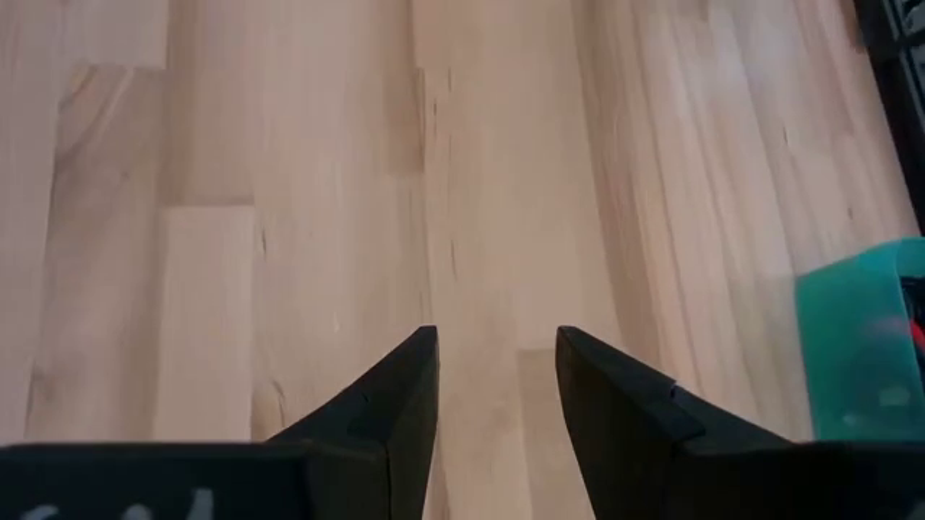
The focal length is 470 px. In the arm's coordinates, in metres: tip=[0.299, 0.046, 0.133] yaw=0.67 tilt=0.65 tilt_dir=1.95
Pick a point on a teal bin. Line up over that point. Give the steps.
Teal bin: pixel (856, 331)
Spot straight below the gripper: (421, 367)
Offset right in the picture ≈ 0.264 m
Offset up in the picture ≈ 0.023 m
Picture right, in the arm's axes = (cos(yaw), sin(yaw)) = (cos(0.67), sin(0.67)) = (0.784, 0.621)
Picture up, in the arm's axes = (-sin(yaw), cos(yaw)) = (-0.621, 0.784)
Move = offset right × picture right + offset up × picture up = 0.264 × (0.784, 0.621) + 0.023 × (-0.621, 0.784) = (0.193, 0.182) m
Target = tip + move = (0.299, 0.046) + (0.193, 0.182) = (0.492, 0.228) m
Distance to move = √(0.193² + 0.182²) = 0.265 m
Already lined up (within 0.02 m)? 0.265 ≥ 0.02, so no
